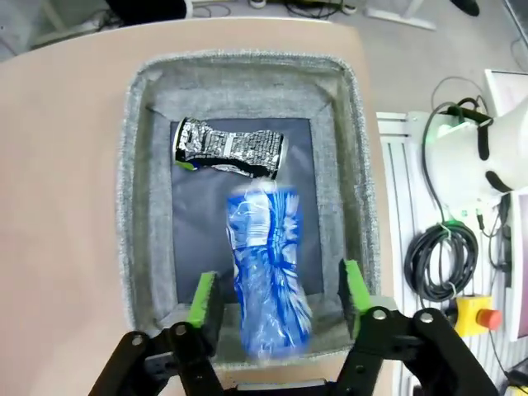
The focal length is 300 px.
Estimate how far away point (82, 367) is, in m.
0.281
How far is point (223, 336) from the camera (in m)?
0.287
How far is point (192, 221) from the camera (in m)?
0.315
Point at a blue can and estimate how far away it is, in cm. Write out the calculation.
Location: (265, 214)
Endpoints: (235, 271), (295, 266)
Size in the image = sqrt((295 - 235)^2 + (271 - 266)^2) = 60 px
Physical size ≈ 4.1 cm
Distance from the camera = focal length * physical size / size in the image = 300 * 4.1 / 60 = 20.5 cm
